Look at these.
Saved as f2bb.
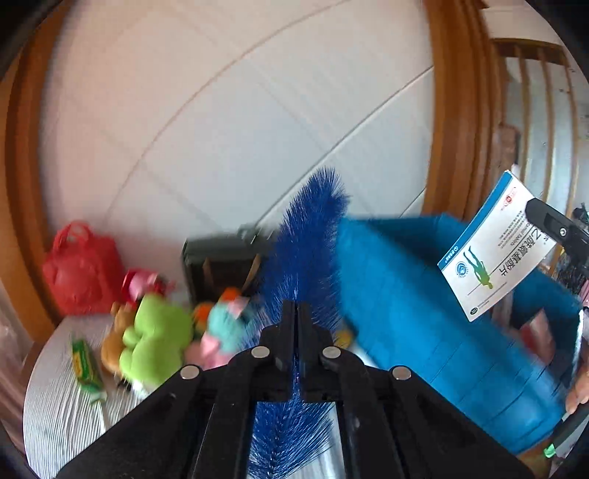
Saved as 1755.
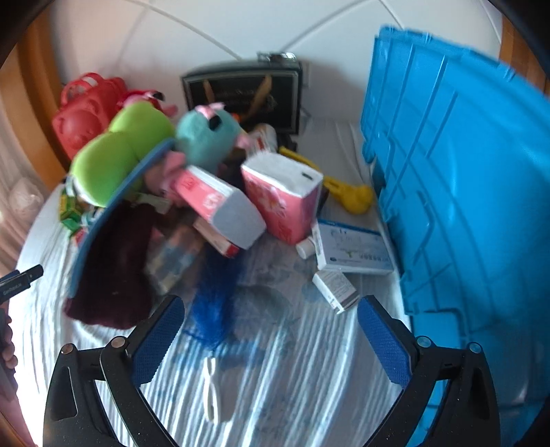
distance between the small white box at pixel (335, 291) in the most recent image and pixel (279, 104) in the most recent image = 15 in
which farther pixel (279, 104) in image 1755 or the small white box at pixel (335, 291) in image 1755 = pixel (279, 104) in image 1755
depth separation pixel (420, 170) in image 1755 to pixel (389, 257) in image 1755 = 5 in
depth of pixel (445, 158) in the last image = 5 in
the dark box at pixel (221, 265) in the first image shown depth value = 23 in
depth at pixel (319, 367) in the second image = 8 in
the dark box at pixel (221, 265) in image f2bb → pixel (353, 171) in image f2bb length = 21 in
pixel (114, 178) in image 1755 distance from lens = 10 in
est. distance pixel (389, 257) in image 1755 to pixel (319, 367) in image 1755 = 7 in
